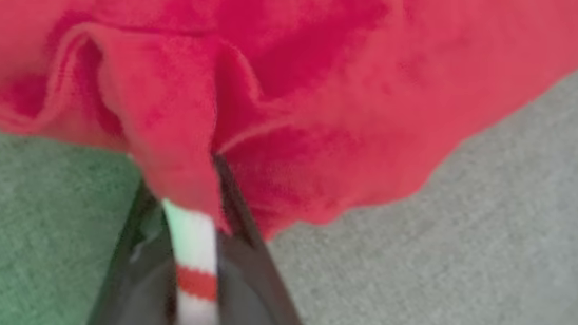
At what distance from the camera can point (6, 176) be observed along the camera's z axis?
0.10 meters

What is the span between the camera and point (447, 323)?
0.564 feet

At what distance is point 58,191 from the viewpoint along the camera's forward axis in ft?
0.34

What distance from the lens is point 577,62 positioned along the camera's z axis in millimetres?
191

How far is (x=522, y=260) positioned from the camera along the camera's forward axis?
0.617ft

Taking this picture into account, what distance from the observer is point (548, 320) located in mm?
196

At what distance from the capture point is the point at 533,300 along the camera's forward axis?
0.19 metres

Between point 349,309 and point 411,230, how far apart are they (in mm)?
30

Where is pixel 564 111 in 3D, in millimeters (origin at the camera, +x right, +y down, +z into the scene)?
(93, -19, 196)

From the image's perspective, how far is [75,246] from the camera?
108 millimetres

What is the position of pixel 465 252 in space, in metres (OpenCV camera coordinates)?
(0.052, 0.026, 0.175)

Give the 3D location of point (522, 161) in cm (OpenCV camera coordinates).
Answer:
(7.5, -0.1, 18.8)

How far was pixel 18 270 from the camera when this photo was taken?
3.99 inches
